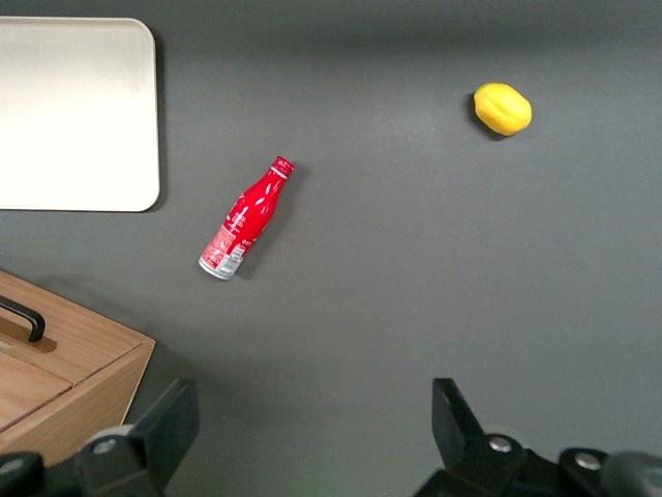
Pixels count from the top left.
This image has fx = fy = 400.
Between the beige tray at (72,114) and the wooden drawer cabinet at (57,373), the object deeper in the scene is the beige tray.
The image puts the yellow lemon at (504,109) at a depth of fifty-two centimetres.
The estimated depth of point (458,249) from the camera is fifty-eight centimetres.
Comparing point (100,372) with point (393,431), the object at greater depth is point (393,431).
From the viewpoint of this photo, point (317,192) is fifty-eight centimetres away.
The distance between the lens and the coke bottle at (244,220) is fifty-three centimetres.
